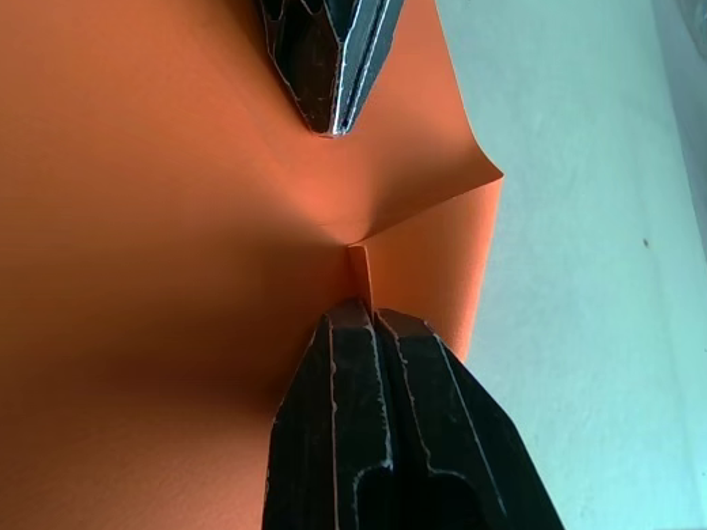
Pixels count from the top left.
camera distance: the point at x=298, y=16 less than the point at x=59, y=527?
nope

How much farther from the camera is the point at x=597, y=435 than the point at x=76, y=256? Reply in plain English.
The difference in camera distance, the point at x=597, y=435 minus the point at x=76, y=256, is 8.2 centimeters.

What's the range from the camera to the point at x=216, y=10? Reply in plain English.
The point at x=216, y=10 sits 10.2 centimeters from the camera.

